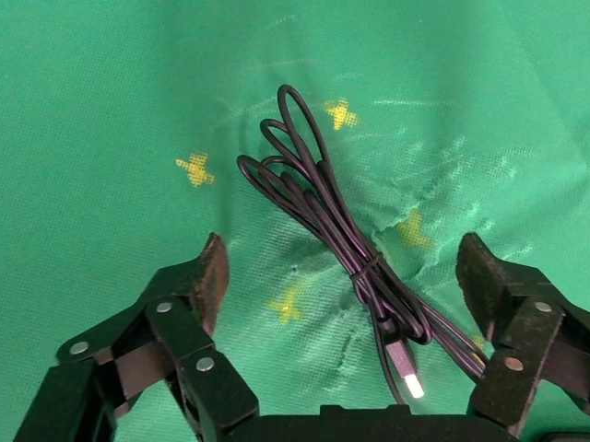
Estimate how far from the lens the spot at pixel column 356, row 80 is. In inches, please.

Maybe 7.0 inches.

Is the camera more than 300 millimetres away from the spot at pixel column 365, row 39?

No

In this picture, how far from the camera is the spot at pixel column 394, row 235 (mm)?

Estimated at 173 millimetres.

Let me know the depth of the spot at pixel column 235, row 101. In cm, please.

17.1 centimetres or so.

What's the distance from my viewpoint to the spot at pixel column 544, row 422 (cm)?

Around 17.7 centimetres.

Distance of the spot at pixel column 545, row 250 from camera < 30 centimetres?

Yes

